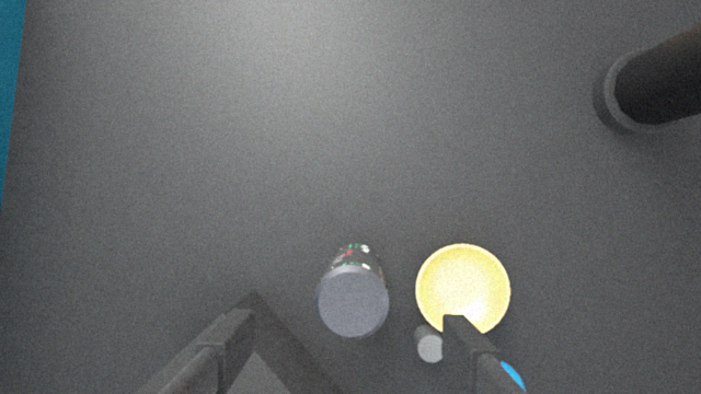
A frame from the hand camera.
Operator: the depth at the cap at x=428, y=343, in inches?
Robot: 12.5in from the camera.
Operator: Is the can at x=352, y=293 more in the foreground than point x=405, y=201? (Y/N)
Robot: Y.
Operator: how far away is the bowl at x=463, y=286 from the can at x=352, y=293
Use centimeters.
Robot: Straight line: 17.7cm.
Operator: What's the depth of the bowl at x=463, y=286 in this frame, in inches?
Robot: The bowl at x=463, y=286 sits about 13.4in away.
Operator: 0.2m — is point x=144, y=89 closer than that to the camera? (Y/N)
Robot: N.
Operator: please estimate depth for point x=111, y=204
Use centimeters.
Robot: Its depth is about 36.5cm.
